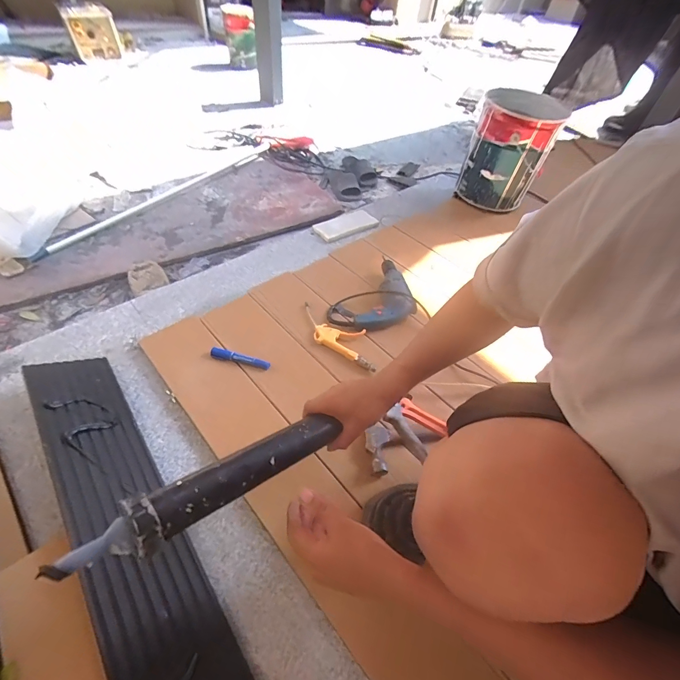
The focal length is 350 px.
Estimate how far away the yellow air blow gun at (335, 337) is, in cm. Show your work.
Edges: (304, 303), (375, 370)
True span parallel to the image plane ≈ 25.0 cm
Apparent span = sqrt((375 - 304)^2 + (370 - 303)^2) = 98 px
Depth = focal length * true span / apparent span = 350 * 25.0 / 98 = 89.3 cm
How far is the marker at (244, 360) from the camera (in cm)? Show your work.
Edges: (210, 351), (270, 365)
True span parallel to the image plane ≈ 14.7 cm
Apparent span = sqrt((270 - 210)^2 + (365 - 351)^2) = 62 px
Depth = focal length * true span / apparent span = 350 * 14.7 / 62 = 83.0 cm
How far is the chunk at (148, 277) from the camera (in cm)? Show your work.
Edges: (128, 283), (164, 270)
True span parallel to the image plane ≈ 11.9 cm
Apparent span = sqrt((164 - 128)^2 + (283 - 270)^2) = 38 px
Depth = focal length * true span / apparent span = 350 * 11.9 / 38 = 109.6 cm
